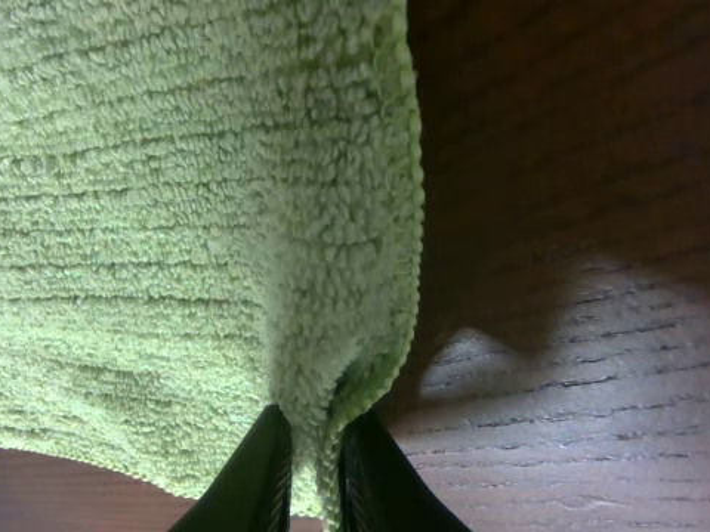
Estimate, in the real 3D scene, the distance from the point at [296, 123] to the point at [479, 148]. (Unit: cm)
2.5 centimeters.
The point at [601, 384] nearer to the lens than the point at [132, 441]? True or false?
True.
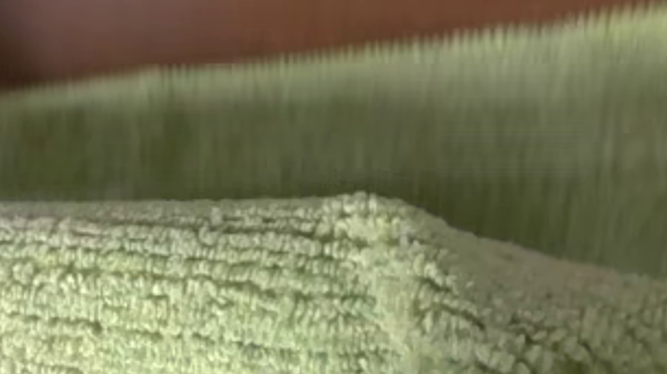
Estimate, in the real 3D scene, the distance from the point at [47, 283] to the point at [103, 283]. (Unit: cm)
1.5 centimeters.
The point at [47, 283] nearer to the lens than the point at [353, 368]? True or false?
False.
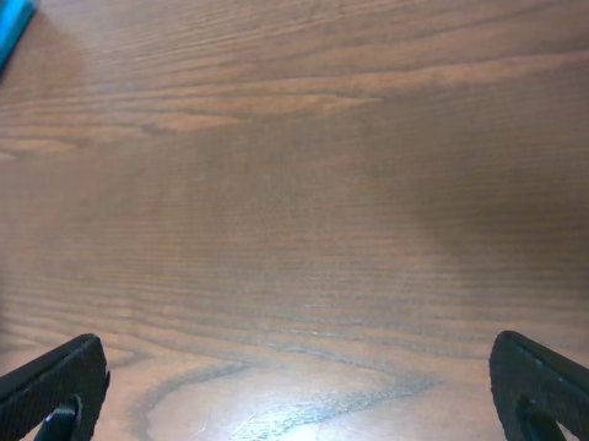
Estimate, in the real 3D scene, the distance from the point at [417, 229] to the point at [58, 205]. (Unit: cm)
31.8 centimeters.
The point at [58, 205] nearer to the lens than the point at [22, 108]? True or false?
True.
